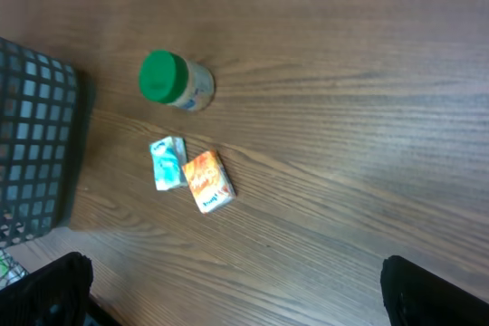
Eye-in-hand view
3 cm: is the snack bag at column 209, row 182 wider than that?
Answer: Yes
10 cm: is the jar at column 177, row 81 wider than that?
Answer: No
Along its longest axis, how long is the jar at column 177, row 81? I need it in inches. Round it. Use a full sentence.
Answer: Physically, the jar at column 177, row 81 is about 4 in in length.
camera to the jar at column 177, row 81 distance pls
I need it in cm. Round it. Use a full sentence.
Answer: The distance between the lens and the jar at column 177, row 81 is 36 cm.
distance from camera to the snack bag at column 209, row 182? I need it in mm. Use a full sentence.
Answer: The camera sees the snack bag at column 209, row 182 at a depth of 395 mm.
